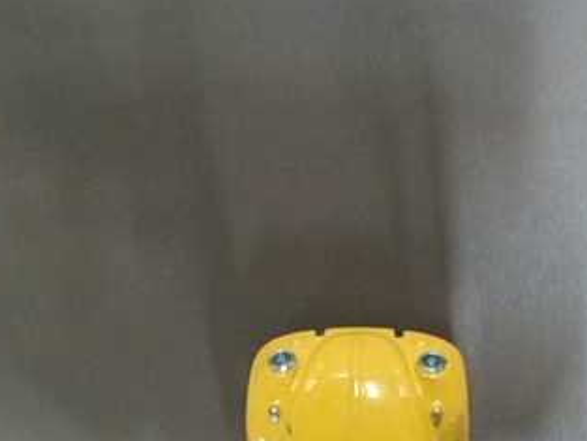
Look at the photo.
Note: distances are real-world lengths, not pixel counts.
line length point <366, 55> to point <0, 229>: 9 cm
camera range to point <366, 55>: 15 cm
point-to-point distance point <398, 53>–point <164, 323>: 8 cm
depth at point <398, 53>: 15 cm
direct distance point <201, 310>–point <68, 85>: 6 cm
